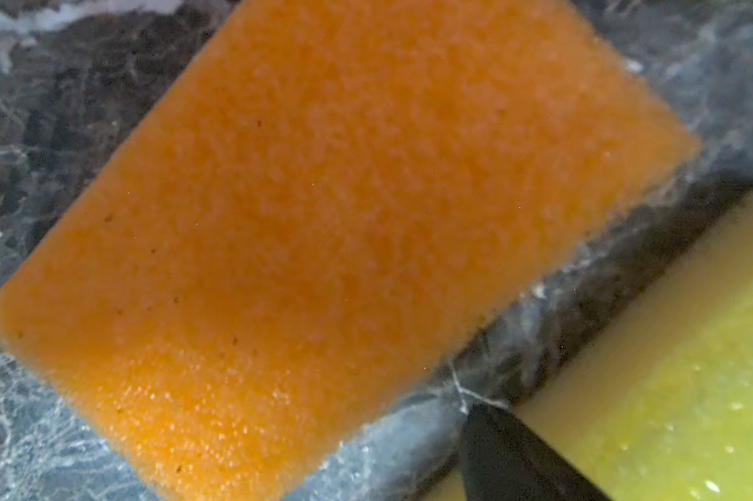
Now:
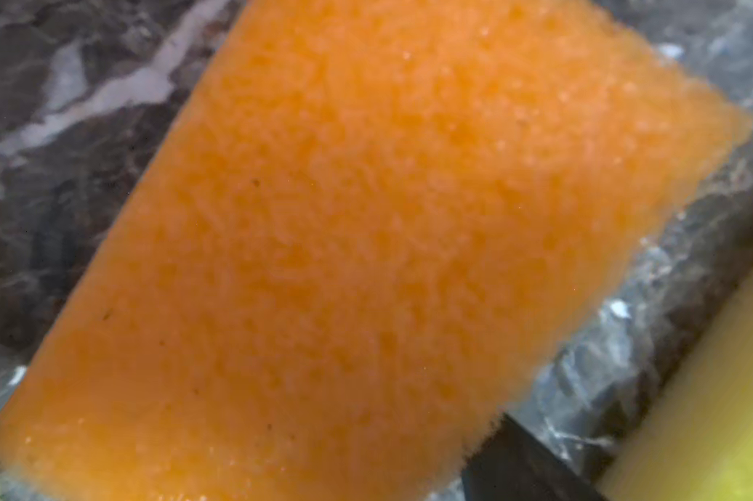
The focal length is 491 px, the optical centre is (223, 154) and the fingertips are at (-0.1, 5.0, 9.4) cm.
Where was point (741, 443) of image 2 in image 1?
[609, 414]
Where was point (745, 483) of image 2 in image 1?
[604, 446]
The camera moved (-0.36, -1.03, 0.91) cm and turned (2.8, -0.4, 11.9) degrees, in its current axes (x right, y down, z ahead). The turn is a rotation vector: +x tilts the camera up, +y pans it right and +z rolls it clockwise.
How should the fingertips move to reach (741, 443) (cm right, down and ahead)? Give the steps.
Match in image 1: (609, 414)
Lens distortion: small
Without the rotation = (609, 414) rotated by (-2.8, 0.4, -11.9) degrees = (673, 358)
Shift in y = 358 - 443 = -85 px
Pixels from centre = 358 - 154 = 204 px
Depth = (focal length * move down - pixels from centre * move ahead) / shift = (491 * (-1.03) - 204 * 0.91) / (-85) = (-505.73 - 185.64) / (-85) = -691.37 / (-85) = 8.1 cm
Right of the camera ~ 8.6 cm
Down from the camera ~ 4.5 cm
From the fingertips = (right, down, depth) - fingertips = (8.6, 4.5, 8.1) - (-0.1, 5.0, 9.4) = (8.7, -0.5, -1.3) cm
Between the fingers? no
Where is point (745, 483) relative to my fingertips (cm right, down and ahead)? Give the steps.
Match in image 1: (604, 446)
Lens distortion: small
Without the rotation = (604, 446) rotated by (-2.8, 0.4, -11.9) degrees = (676, 392)
Shift in y = 392 - 483 = -91 px
Pixels from centre = 392 - 154 = 238 px
Depth = (focal length * move down - pixels from centre * move ahead) / shift = (491 * (-1.03) - 238 * 0.91) / (-91) = (-505.73 - 216.58) / (-91) = -722.31 / (-91) = 7.9 cm
Right of the camera ~ 8.4 cm
Down from the camera ~ 5.0 cm
From the fingertips = (right, down, depth) - fingertips = (8.4, 5.0, 7.9) - (-0.1, 5.0, 9.4) = (8.5, 0.0, -1.5) cm
Between the fingers? no
